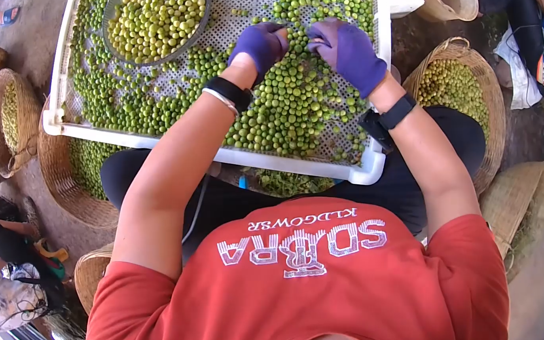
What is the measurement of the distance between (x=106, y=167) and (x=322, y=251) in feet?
1.23

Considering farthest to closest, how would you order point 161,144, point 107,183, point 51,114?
point 51,114 → point 107,183 → point 161,144

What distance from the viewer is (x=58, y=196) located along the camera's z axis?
2.209 ft

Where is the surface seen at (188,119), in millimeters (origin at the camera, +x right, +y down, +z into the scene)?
(-105, -63, 288)

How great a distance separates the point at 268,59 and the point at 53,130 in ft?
1.81

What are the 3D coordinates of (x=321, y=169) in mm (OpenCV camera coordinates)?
(92, 0, 442)

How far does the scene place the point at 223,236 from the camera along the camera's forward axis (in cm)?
25.8

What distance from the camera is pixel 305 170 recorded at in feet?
1.45

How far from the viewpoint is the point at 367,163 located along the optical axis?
46.1 cm

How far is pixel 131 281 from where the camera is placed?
0.18 metres

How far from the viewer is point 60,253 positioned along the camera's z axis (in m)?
0.89

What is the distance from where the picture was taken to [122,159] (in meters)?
0.37

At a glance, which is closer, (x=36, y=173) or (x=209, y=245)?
(x=209, y=245)

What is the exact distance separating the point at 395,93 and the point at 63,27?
75.7 centimetres

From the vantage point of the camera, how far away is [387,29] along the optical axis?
39.3cm

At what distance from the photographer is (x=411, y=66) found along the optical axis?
0.74 meters

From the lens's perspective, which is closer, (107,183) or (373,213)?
(373,213)

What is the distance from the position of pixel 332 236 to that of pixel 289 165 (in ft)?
0.71

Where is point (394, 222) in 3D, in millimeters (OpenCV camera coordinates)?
(140, 61, 246)

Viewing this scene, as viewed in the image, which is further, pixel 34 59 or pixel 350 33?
pixel 34 59

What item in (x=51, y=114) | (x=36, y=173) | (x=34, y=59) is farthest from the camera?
(x=36, y=173)

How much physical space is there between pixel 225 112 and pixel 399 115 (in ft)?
0.81

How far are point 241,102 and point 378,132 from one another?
0.22 metres
